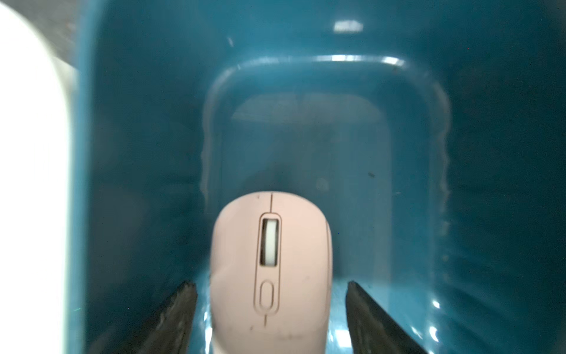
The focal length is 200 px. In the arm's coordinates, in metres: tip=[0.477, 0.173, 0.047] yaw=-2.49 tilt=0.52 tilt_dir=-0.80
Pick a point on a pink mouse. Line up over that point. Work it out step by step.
Pink mouse: at (271, 260)
Where the gripper would land: (273, 290)
Offset right in the picture ≈ 0.000 m
Offset up in the picture ≈ 0.015 m
Picture right, in the arm's axes = (cos(yaw), sin(yaw)) = (cos(-2.49), sin(-2.49)) = (-0.795, -0.606)
Picture up, in the arm's axes = (-sin(yaw), cos(yaw)) = (0.606, -0.795)
Move = offset right × picture right + offset up × picture up = 0.000 × (-0.795, -0.606) + 0.015 × (0.606, -0.795) = (0.009, -0.012) m
New position = tip + move = (0.477, 0.173) + (0.009, -0.012) = (0.486, 0.161) m
Distance to move = √(0.009² + (-0.012)²) = 0.015 m
Lined up before moving (within 0.02 m)? 0.015 < 0.02, so yes
